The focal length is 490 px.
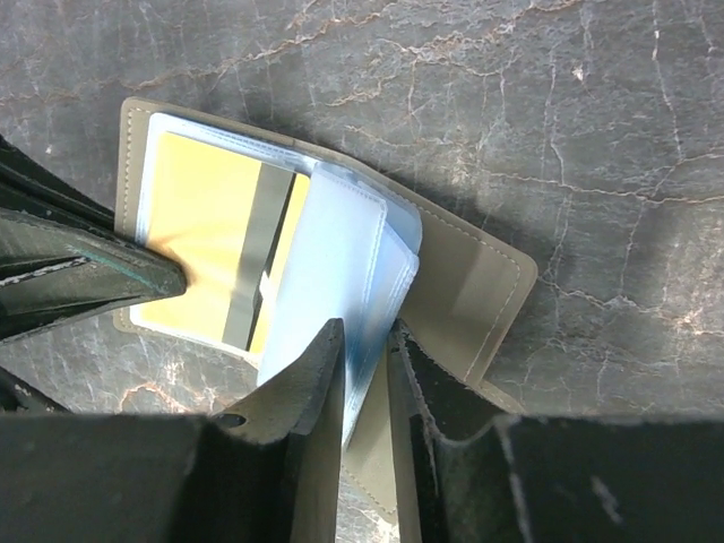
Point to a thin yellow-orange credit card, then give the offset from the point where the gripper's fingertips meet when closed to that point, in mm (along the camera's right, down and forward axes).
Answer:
[198, 226], offset (-62, -34, 34)

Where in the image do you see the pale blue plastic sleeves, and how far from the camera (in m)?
(345,260), 0.153 m

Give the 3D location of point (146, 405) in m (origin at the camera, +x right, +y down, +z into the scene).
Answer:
(-0.118, 0.074, 0.269)

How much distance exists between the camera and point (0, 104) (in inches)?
11.23

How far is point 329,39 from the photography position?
0.573ft

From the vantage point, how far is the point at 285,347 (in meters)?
0.183

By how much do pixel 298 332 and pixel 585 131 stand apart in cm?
11.3

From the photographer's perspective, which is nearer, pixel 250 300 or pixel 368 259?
pixel 368 259

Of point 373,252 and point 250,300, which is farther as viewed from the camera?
point 250,300

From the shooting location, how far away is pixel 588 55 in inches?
5.36

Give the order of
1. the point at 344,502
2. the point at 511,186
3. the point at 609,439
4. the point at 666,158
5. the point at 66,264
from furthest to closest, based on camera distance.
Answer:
1. the point at 344,502
2. the point at 66,264
3. the point at 511,186
4. the point at 666,158
5. the point at 609,439

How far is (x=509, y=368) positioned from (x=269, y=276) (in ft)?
0.313

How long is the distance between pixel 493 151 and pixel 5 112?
0.286 metres

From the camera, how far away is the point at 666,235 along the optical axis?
13.4 centimetres

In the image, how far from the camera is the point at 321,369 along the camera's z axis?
0.333 feet

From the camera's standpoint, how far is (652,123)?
0.132 meters

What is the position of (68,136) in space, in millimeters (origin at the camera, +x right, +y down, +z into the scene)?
(-155, -71, 259)

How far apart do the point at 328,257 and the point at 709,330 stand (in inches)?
4.45

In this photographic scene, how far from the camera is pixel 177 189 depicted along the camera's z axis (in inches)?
6.93
